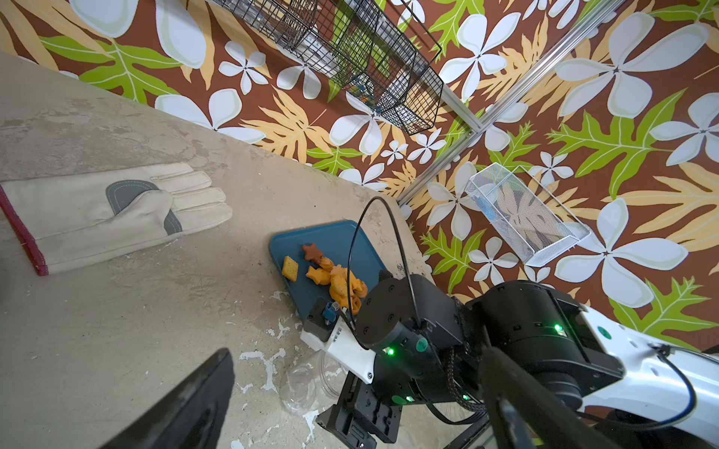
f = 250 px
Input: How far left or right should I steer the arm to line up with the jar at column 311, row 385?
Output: Left by 7.5 centimeters.
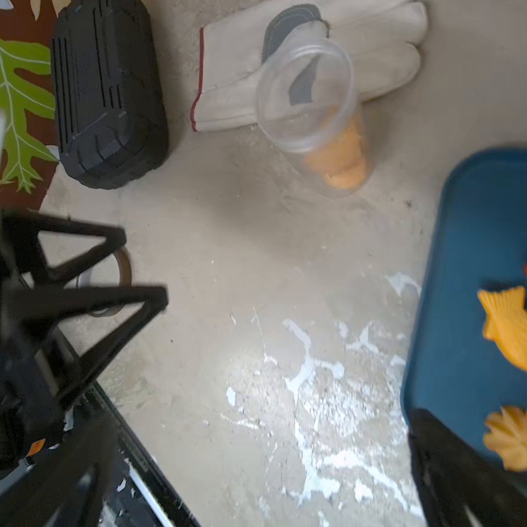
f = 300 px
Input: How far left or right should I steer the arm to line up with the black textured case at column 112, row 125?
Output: Left by 17.1 centimeters.
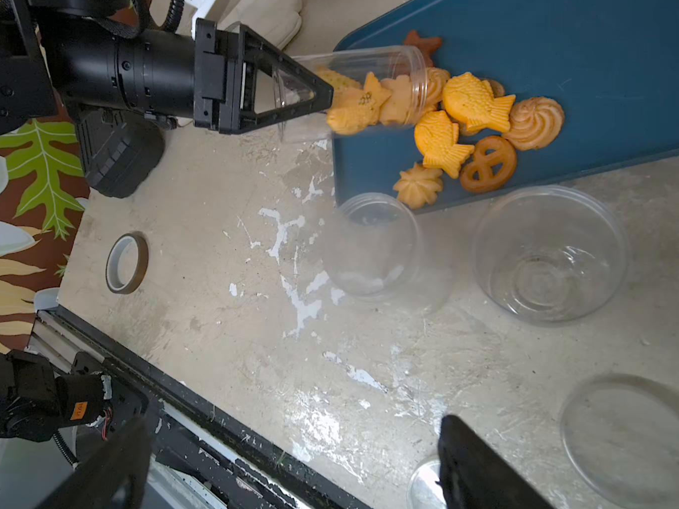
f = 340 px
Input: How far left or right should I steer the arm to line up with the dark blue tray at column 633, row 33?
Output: Right by 25.7 centimeters.
